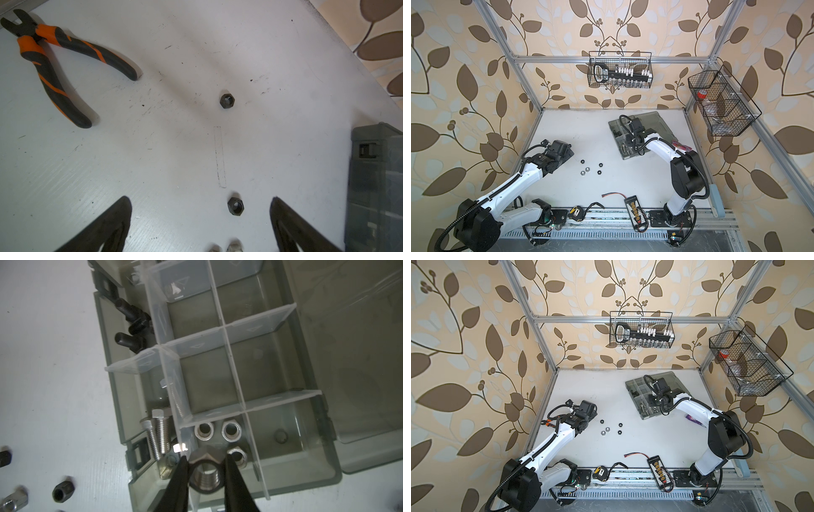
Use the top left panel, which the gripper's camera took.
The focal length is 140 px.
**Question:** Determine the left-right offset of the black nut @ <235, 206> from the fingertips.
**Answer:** right by 2 in

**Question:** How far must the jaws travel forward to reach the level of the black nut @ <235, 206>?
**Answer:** 3 in

